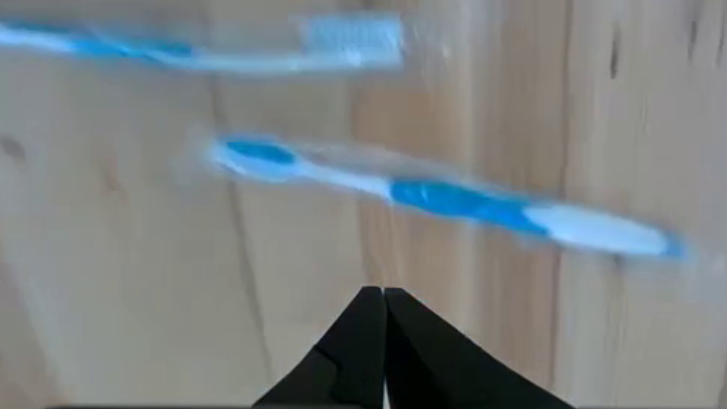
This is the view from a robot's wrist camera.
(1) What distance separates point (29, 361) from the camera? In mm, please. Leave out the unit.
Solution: 197
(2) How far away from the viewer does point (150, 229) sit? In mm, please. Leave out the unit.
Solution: 183
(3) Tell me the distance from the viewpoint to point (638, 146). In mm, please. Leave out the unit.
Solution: 187
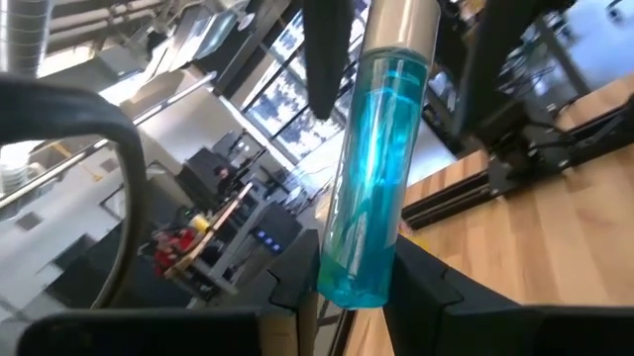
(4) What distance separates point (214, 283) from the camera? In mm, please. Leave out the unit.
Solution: 3319
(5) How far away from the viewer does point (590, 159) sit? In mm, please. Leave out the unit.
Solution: 486
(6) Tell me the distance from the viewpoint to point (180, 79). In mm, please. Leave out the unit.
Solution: 4763
